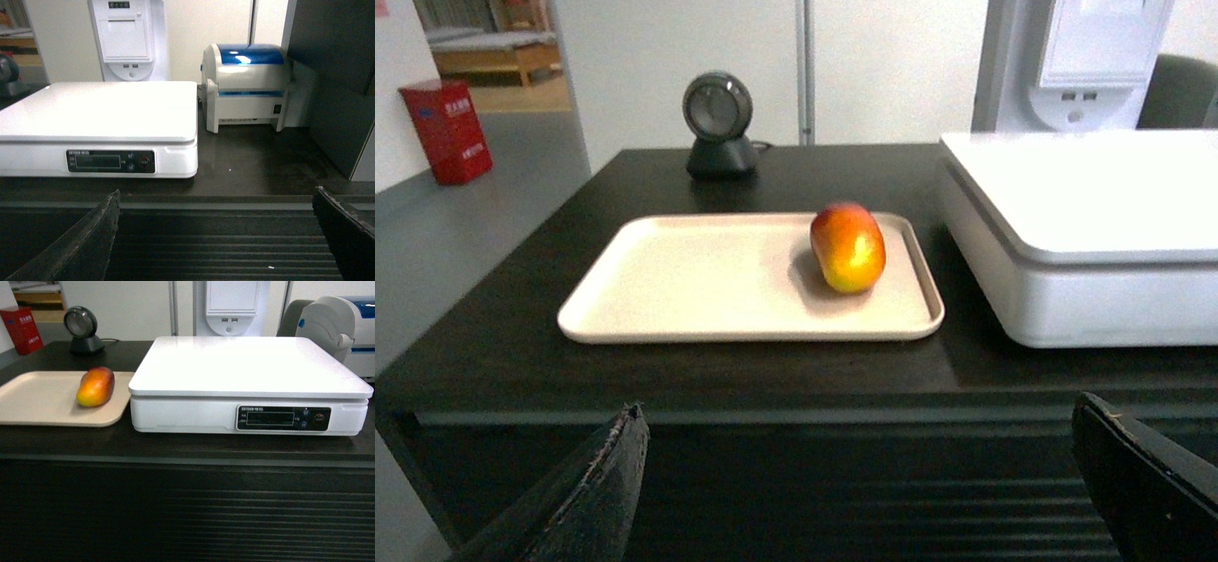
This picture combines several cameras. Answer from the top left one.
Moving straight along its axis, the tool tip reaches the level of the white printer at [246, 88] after 15.7 in.
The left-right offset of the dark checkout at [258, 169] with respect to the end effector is 4.1 in right.
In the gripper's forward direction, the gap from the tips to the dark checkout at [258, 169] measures 10.4 in.
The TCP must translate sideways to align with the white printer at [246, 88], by 3.8 in right.
